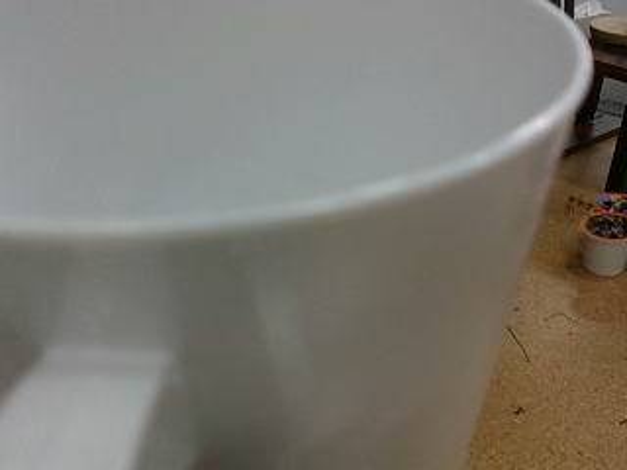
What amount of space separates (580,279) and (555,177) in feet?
0.74

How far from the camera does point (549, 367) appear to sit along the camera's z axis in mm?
447

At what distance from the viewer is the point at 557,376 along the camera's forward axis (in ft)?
1.44

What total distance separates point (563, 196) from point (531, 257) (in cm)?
14.6

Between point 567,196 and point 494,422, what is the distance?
0.37 meters

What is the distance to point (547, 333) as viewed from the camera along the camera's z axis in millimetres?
480

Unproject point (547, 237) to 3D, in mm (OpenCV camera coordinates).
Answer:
(227, 3, 612)

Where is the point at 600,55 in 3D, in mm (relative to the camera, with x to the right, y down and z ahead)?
(292, -188, 637)

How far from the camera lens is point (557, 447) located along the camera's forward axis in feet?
1.25

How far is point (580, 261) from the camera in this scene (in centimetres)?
56.9

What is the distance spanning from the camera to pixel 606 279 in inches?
21.35

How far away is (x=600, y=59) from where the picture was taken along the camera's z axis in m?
0.63

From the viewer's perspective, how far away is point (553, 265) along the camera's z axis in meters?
0.57

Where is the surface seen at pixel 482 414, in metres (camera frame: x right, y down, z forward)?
(0.108, 0.122, 0.409)

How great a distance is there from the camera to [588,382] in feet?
1.41
